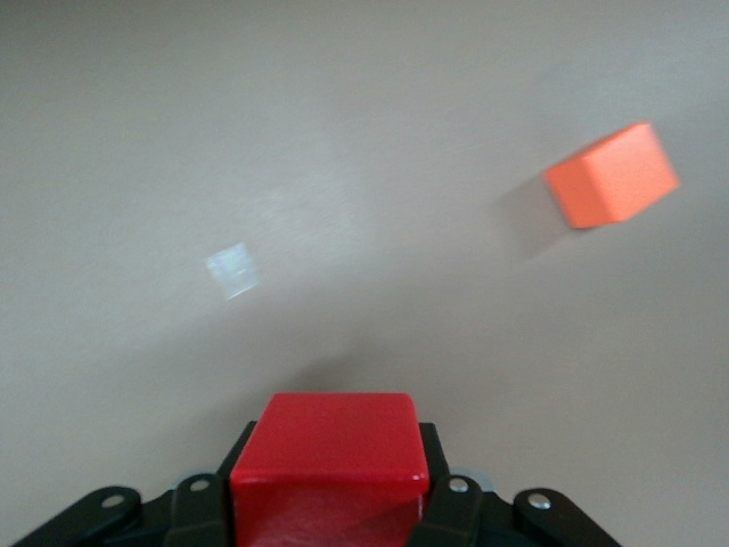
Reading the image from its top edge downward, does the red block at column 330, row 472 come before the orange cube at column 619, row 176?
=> no
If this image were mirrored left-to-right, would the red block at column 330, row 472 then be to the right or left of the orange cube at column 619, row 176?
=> right
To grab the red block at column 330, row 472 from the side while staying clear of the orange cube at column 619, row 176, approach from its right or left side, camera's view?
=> left
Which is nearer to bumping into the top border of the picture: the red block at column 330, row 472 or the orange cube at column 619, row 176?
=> the orange cube
